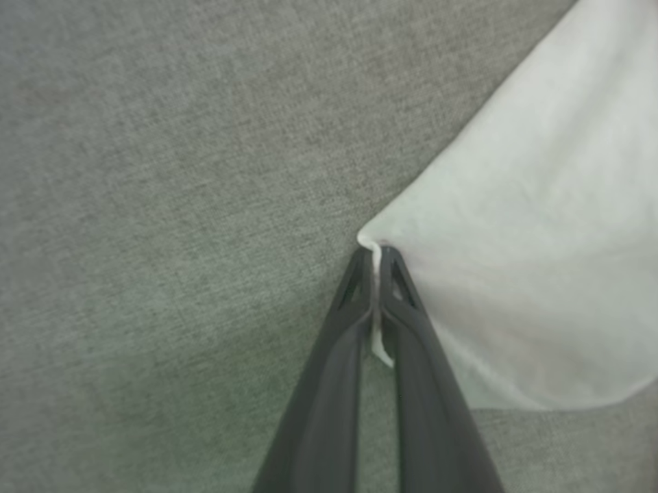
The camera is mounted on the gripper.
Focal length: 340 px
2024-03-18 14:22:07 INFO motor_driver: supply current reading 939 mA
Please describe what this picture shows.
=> A dark two-fingered gripper is holding the edge of a piece of white fabric above a grey, woven-looking surface.
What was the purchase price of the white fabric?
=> The photo cannot show that.
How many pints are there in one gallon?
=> Eight pints.
depth from camera for the point at (576, 274)
In centimetres, please. A rough figure will do.
=> 8 cm.
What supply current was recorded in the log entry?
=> The recorded supply current was 939 mA.
